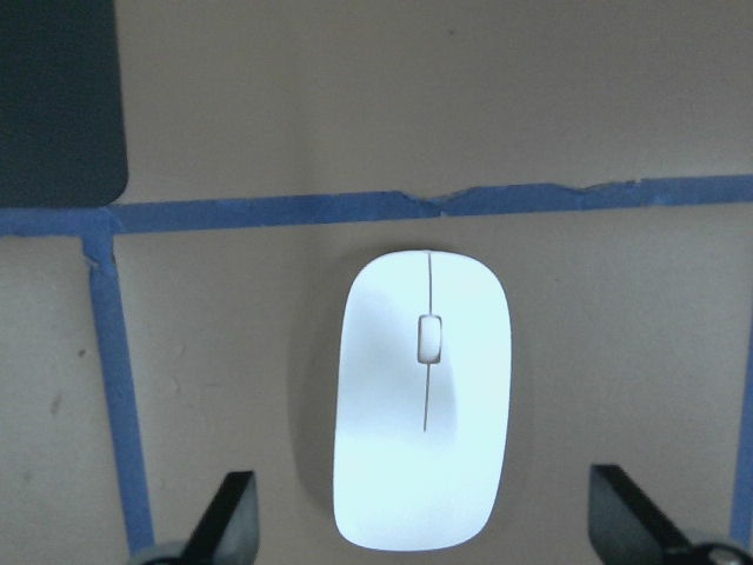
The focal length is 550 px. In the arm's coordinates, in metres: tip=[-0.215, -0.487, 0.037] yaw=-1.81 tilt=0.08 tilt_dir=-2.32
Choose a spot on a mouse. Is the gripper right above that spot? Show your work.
Mouse: pixel (424, 430)
Going straight down, the gripper lands at: (404, 427)
Error right in the picture: about 0.008 m
Error up in the picture: about -0.001 m
Picture right, in the arm's axes = (cos(yaw), sin(yaw)) = (cos(-1.81), sin(-1.81)) = (-0.237, -0.972)
Picture up, in the arm's axes = (-sin(yaw), cos(yaw)) = (0.972, -0.237)
Move = error right * picture right + error up * picture up = 0.008 * (-0.237, -0.972) + (-0.001) * (0.972, -0.237) = (-0.003, -0.008) m
Target = tip + move = (-0.215, -0.487) + (-0.003, -0.008) = (-0.218, -0.495) m
Distance to move = sqrt((-0.003)^2 + (-0.008)^2) = 0.009 m
Lined up (within 0.02 m)? 0.009 < 0.02, so yes
